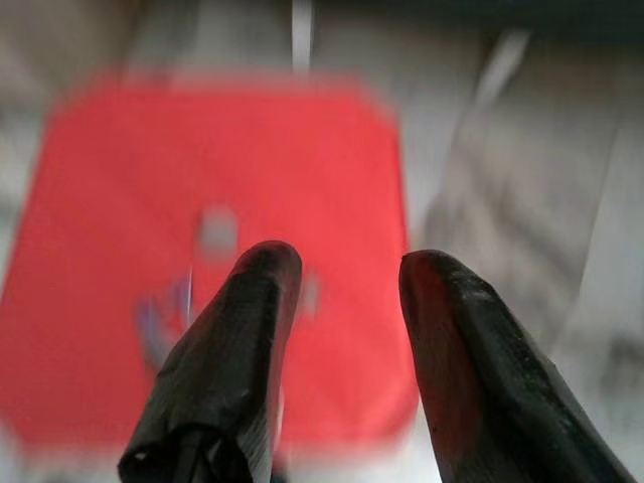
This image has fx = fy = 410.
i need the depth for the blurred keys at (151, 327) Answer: Around 23.8 cm.
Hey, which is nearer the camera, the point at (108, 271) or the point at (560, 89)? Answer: The point at (108, 271).
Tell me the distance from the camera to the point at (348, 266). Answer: Around 26.1 cm.
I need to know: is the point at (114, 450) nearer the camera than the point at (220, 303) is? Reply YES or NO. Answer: NO.
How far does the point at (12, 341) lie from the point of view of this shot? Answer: Around 23.5 cm.
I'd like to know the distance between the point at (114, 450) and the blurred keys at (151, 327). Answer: Around 6.7 cm.
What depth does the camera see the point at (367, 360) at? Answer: Around 24.0 cm.
